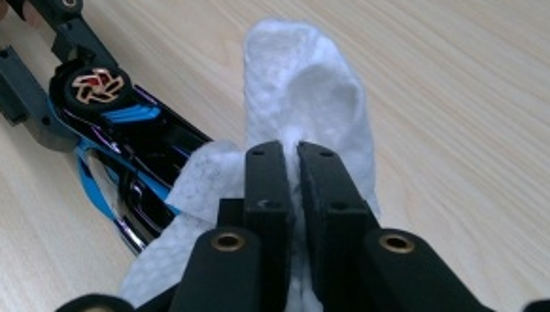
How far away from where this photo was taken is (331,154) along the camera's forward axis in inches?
3.94

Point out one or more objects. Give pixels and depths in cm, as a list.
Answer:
- crumpled white wipe (310, 89): 14.1 cm

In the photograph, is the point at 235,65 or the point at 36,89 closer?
the point at 36,89

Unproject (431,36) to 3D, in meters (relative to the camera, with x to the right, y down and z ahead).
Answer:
(0.103, -0.079, 0.277)

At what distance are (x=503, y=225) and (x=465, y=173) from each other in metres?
0.03

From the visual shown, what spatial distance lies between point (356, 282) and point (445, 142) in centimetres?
17.2

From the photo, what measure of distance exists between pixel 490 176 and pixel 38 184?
218mm

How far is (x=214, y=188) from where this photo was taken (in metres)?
0.10

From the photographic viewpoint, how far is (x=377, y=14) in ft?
0.93

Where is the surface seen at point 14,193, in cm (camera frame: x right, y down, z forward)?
(-11.7, 1.7, 17.6)

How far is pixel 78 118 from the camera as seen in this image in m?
0.13

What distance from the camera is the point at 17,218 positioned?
0.556 ft

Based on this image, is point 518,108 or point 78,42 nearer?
point 78,42

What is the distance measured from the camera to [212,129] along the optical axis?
0.21 metres

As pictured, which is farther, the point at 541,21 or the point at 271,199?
the point at 541,21

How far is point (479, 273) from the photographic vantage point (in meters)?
0.18

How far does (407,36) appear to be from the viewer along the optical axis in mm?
274

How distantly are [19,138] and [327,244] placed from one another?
18.0cm
